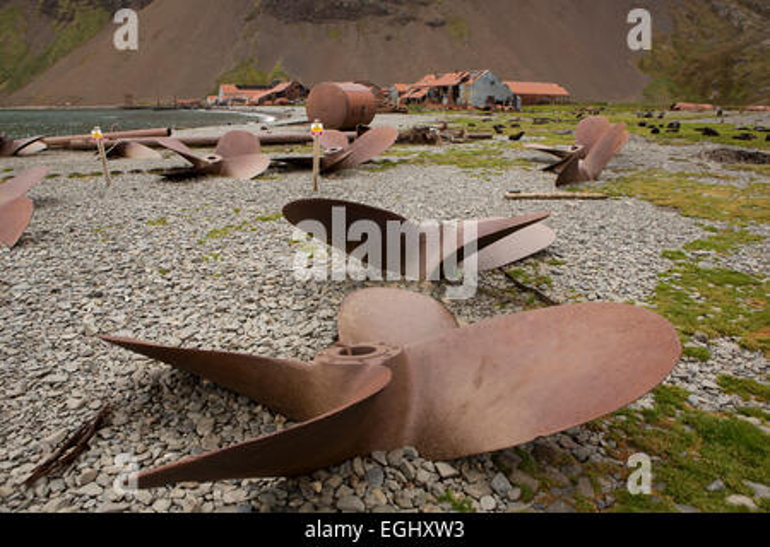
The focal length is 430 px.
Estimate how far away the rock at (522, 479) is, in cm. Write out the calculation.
Endpoints: (510, 472), (538, 490)
True size ~ 19.4 cm
Size in the image = sqrt((538 - 510)**2 + (490 - 472)**2) = 33 px
Distance = focal length * true size / size in the image = 430 * 19.4 / 33 = 252.8 cm
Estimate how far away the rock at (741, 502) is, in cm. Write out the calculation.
Endpoints: (725, 498), (758, 507)
True size ~ 18.5 cm
Size in the image = sqrt((758 - 725)**2 + (507 - 498)**2) = 34 px
Distance = focal length * true size / size in the image = 430 * 18.5 / 34 = 234.0 cm
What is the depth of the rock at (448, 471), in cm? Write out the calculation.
Endpoints: (436, 471), (458, 471)
True size ~ 12.9 cm
Size in the image = 458 - 436 = 22 px
Distance = focal length * true size / size in the image = 430 * 12.9 / 22 = 252.1 cm
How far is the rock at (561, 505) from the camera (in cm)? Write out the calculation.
Endpoints: (544, 509), (574, 509)
True size ~ 16.4 cm
Size in the image = 574 - 544 = 30 px
Distance = focal length * true size / size in the image = 430 * 16.4 / 30 = 235.1 cm
